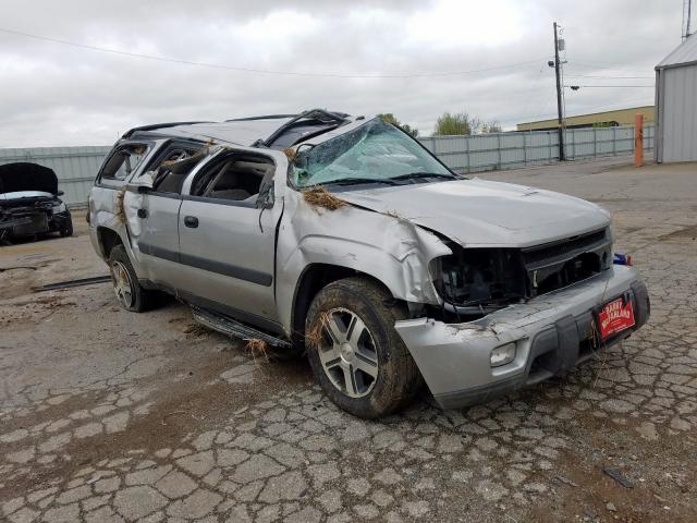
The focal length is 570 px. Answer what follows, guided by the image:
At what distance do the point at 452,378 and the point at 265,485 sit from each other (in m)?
0.99

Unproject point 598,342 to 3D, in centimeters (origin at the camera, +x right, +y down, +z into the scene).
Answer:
(129, 42, 293)

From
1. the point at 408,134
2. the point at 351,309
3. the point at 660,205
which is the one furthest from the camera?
the point at 660,205

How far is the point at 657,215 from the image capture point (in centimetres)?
960

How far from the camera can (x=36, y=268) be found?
8.77 metres

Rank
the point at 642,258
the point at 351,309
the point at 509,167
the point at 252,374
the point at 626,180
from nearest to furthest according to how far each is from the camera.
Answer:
the point at 351,309, the point at 252,374, the point at 642,258, the point at 626,180, the point at 509,167

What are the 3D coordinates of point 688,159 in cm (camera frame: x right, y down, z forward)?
(1280, -383, 2127)

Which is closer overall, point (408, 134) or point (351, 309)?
point (351, 309)

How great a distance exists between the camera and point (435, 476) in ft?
8.37

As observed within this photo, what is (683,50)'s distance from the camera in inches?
832

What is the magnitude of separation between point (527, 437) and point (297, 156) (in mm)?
2161

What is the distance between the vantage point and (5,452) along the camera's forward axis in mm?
3037

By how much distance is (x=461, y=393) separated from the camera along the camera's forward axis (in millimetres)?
2652

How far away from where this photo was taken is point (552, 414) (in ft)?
9.91

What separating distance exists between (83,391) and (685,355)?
3.95 m

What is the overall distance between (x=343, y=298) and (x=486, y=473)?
3.58ft

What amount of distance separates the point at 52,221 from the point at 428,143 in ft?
76.7

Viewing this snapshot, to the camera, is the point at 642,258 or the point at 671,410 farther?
the point at 642,258

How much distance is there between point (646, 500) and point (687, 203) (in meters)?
10.1

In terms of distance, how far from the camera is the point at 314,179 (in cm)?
355

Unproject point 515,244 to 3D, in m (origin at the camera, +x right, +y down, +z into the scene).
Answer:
(0.80, -0.08, 2.71)

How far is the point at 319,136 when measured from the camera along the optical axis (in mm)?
3953
